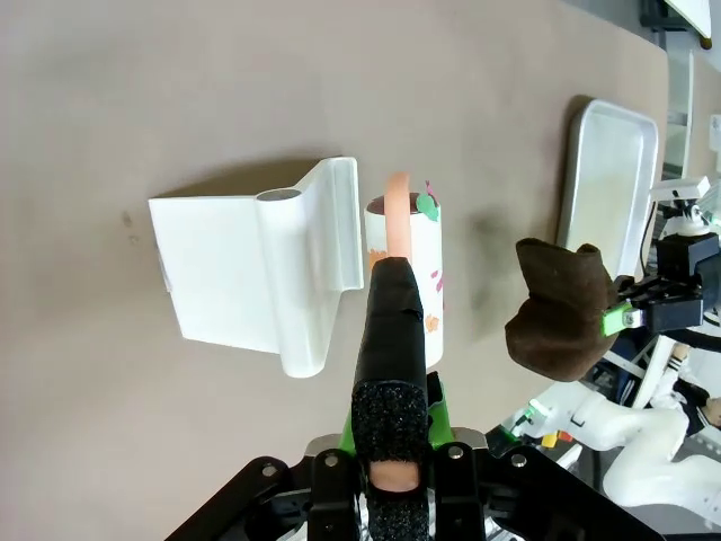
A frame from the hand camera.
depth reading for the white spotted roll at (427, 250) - 7.8 inches.
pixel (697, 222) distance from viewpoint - 12.8 inches.
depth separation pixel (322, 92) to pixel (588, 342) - 2.5 inches.
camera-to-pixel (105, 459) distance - 10.7 inches.
